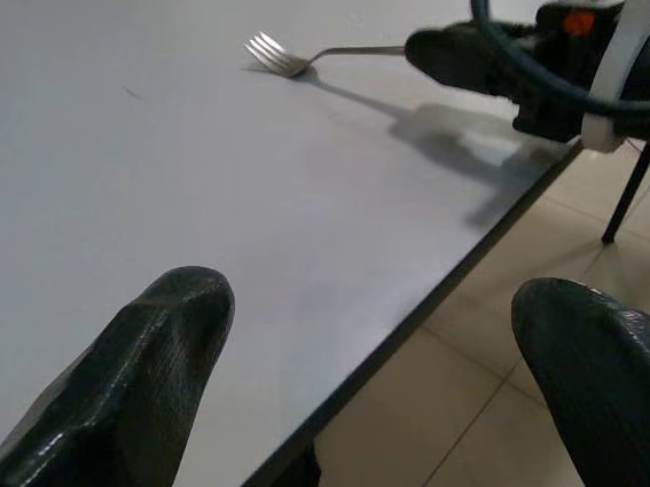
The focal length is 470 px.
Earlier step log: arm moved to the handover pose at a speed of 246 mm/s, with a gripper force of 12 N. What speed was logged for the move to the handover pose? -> 246 mm/s
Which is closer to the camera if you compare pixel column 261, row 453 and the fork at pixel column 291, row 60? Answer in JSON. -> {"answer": "pixel column 261, row 453"}
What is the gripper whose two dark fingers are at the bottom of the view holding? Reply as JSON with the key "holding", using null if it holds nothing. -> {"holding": null}
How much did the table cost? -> I can't tell the table's price from a photo.
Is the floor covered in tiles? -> Yes, the floor has light-coloured tiles.
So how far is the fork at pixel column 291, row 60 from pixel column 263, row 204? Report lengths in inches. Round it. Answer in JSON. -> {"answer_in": 6}
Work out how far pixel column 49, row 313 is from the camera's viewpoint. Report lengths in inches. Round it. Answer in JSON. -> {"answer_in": 8}
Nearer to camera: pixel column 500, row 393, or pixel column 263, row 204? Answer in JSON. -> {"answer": "pixel column 263, row 204"}
